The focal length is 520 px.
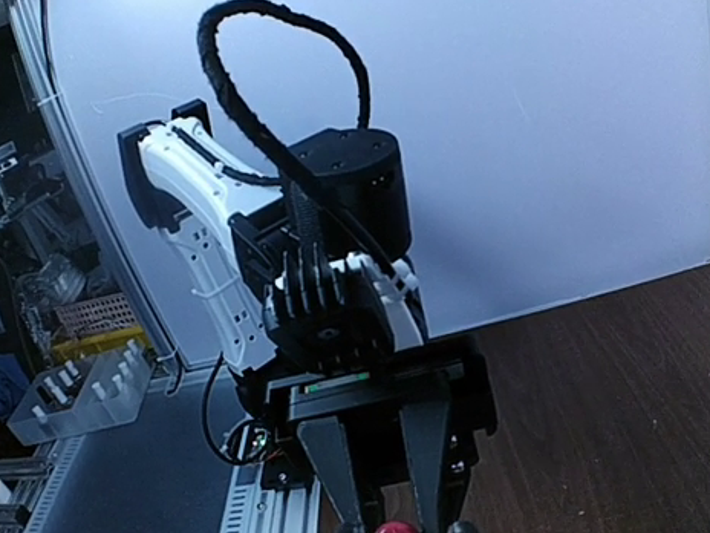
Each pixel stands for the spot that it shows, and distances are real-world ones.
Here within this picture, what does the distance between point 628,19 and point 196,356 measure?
35.25 inches

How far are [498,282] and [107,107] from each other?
666 mm

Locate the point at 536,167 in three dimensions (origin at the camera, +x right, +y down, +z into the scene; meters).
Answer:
(0.268, -0.148, 0.731)

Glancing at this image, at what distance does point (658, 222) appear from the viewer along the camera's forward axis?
76.8cm

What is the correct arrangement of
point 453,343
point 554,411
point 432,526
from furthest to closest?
point 554,411
point 453,343
point 432,526

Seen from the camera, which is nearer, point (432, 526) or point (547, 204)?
point (432, 526)

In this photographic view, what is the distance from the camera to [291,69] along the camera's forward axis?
0.67m

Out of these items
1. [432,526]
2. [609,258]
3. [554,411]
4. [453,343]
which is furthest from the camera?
[609,258]

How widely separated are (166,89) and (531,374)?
64.4 cm

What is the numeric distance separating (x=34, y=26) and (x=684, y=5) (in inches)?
38.17

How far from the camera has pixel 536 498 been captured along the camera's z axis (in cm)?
49.4

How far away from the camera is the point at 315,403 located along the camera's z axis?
21.3 centimetres

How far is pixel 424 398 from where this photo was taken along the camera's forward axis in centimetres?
20.1

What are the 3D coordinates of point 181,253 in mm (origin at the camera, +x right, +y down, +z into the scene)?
(-185, -14, 534)

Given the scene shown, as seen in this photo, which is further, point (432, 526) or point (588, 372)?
point (588, 372)

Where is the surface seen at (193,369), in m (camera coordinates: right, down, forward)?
(-0.292, 0.184, 0.895)

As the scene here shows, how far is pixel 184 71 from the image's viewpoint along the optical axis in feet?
2.19

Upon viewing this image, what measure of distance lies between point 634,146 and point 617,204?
0.326ft

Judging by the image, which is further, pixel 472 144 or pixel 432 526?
pixel 472 144

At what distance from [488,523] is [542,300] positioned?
17.46 inches

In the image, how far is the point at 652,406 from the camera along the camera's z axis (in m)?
0.54

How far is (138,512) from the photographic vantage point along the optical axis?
2.060 ft

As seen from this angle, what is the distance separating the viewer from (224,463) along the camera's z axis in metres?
0.68
